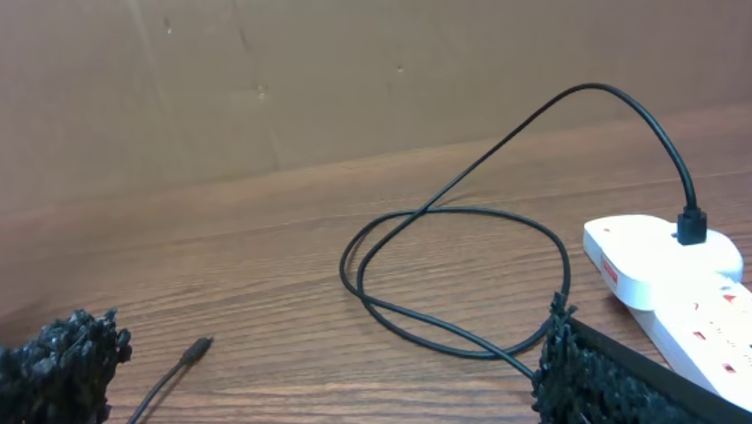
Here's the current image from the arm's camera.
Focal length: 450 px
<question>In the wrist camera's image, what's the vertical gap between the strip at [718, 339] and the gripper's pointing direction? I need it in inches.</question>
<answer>down: 4.5 inches</answer>
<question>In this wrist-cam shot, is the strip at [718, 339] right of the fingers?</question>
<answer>yes</answer>
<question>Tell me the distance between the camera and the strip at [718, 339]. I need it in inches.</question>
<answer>9.7 inches</answer>
